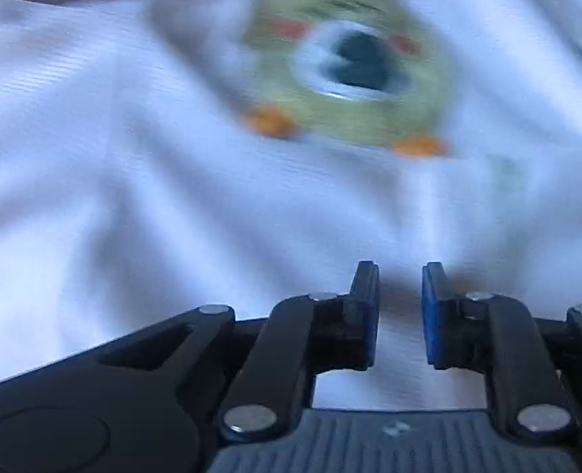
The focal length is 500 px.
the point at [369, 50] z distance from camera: 22.3 centimetres.
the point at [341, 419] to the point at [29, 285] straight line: 13.5 centimetres.
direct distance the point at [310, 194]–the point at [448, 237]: 5.5 centimetres.
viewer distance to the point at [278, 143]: 19.7 centimetres.
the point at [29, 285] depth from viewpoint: 15.8 centimetres.
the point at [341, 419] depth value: 6.5 centimetres.
